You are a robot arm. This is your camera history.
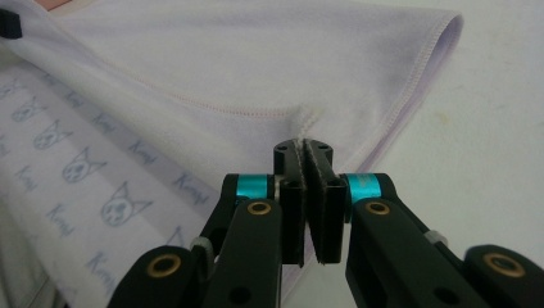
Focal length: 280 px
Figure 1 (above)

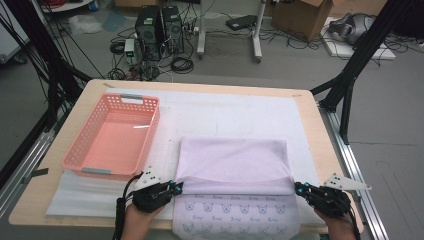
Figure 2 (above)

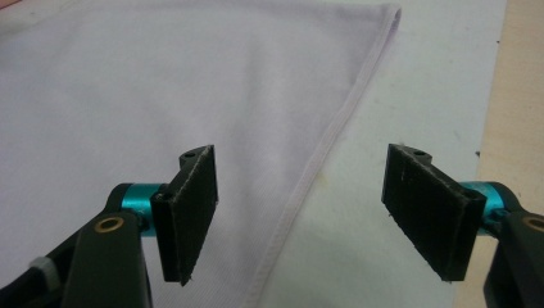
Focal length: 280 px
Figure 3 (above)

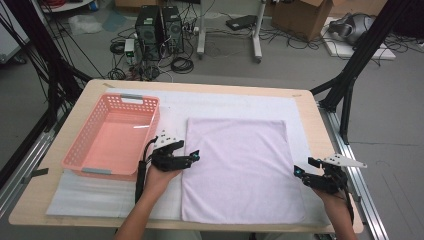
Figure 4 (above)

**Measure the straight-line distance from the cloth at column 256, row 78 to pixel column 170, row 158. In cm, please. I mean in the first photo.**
8.9 centimeters

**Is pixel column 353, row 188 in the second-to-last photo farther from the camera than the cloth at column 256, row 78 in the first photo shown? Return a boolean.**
false

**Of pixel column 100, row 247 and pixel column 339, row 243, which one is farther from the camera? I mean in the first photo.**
pixel column 100, row 247

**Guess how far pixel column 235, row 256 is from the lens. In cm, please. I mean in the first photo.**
5.5 centimeters

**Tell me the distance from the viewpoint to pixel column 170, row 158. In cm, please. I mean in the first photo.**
17.8 centimeters

